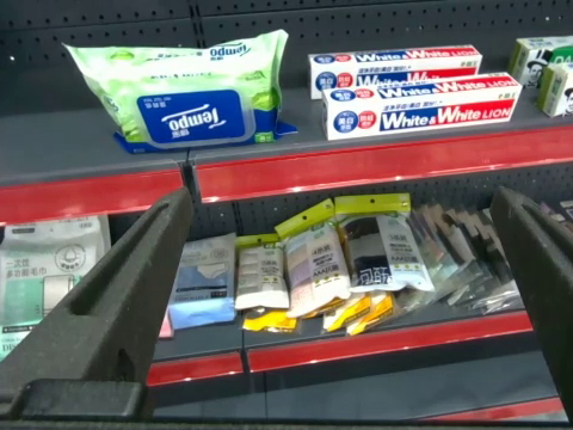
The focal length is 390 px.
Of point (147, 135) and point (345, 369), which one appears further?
point (345, 369)

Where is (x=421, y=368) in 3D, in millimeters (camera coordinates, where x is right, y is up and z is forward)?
(348, -399, 1010)

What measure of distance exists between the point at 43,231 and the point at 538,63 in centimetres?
80.3

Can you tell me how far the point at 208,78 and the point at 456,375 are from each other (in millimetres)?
972

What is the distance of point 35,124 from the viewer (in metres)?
0.484

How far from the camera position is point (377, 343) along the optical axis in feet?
2.284

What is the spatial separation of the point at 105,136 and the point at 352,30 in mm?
393

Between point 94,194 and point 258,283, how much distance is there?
392 mm

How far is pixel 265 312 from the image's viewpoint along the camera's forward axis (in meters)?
0.734

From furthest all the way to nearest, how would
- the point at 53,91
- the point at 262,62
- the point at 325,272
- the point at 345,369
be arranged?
the point at 345,369, the point at 325,272, the point at 53,91, the point at 262,62

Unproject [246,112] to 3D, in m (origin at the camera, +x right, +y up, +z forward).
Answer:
(-0.040, 0.099, 0.389)

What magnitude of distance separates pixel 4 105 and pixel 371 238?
0.590 meters

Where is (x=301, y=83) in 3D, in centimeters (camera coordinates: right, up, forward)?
(1.8, 17.6, 52.9)

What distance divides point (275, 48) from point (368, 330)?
511mm

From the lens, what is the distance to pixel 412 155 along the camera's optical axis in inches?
16.29

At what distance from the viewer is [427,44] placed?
0.597 meters

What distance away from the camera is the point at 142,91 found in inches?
14.37

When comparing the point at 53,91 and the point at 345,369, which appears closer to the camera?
the point at 53,91

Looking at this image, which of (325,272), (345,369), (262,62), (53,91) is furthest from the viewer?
(345,369)

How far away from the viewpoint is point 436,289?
2.213 feet

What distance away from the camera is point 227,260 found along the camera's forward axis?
0.785 metres

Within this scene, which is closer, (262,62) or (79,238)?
(262,62)

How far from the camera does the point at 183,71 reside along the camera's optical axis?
14.14 inches
